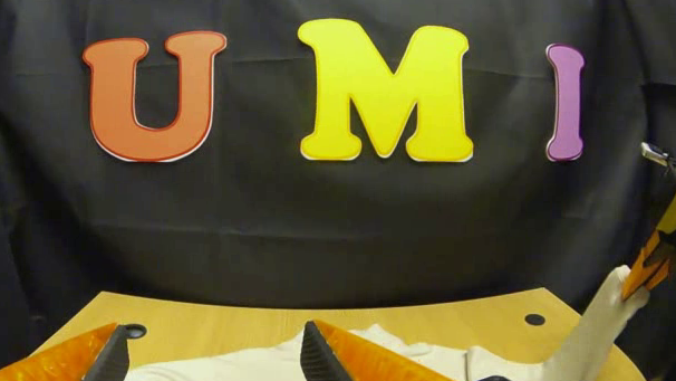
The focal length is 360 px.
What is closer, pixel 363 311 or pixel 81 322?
pixel 81 322

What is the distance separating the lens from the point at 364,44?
63.4 centimetres

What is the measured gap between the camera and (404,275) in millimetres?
731

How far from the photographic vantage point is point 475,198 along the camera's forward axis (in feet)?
2.344

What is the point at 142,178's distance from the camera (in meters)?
0.626

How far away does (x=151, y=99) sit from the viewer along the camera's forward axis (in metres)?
0.609

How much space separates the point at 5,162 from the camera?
0.539 meters

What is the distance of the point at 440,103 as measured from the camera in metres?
0.666

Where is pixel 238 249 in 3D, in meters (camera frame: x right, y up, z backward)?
(-0.192, -0.134, -0.673)

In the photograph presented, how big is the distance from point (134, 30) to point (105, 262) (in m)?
0.588

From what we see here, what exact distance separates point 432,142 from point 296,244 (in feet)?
1.132

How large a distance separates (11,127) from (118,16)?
0.379 m

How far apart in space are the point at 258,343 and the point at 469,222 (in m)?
0.493

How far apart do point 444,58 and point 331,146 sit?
0.310 metres

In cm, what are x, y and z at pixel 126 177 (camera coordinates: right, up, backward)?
(-41.8, 3.0, -62.0)

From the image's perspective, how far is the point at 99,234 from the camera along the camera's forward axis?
2.053ft

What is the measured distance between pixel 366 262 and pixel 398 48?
0.474 metres

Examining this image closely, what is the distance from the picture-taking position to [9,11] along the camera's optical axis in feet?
1.521

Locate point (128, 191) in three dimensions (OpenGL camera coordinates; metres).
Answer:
(-0.415, -0.004, -0.625)
